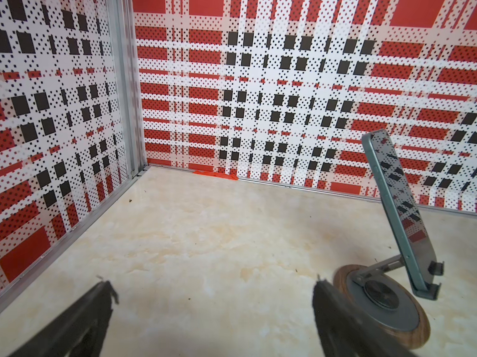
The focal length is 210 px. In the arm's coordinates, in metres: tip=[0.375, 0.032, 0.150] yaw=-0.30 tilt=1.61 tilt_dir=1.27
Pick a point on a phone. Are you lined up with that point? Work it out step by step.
Phone: pixel (415, 246)
Going straight down, the gripper lands: below the image
Error right in the image ≈ 0.197 m
Error up in the image ≈ 0.087 m
Image right, in the arm's axes = (cos(yaw), sin(yaw)) = (cos(-0.30), sin(-0.30)) = (0.955, -0.296)
Image up, in the arm's axes = (-sin(yaw), cos(yaw)) = (0.296, 0.955)
Move = error right × image right + error up × image up = 0.197 × (0.955, -0.296) + 0.087 × (0.296, 0.955) = (0.214, 0.025) m
Goal = tip + move = (0.375, 0.032) + (0.214, 0.025) = (0.589, 0.057) m
Length of the move = √(0.214² + 0.025²) = 0.215 m
Lined up (within 0.02 m)? 0.215 ≥ 0.02, so no
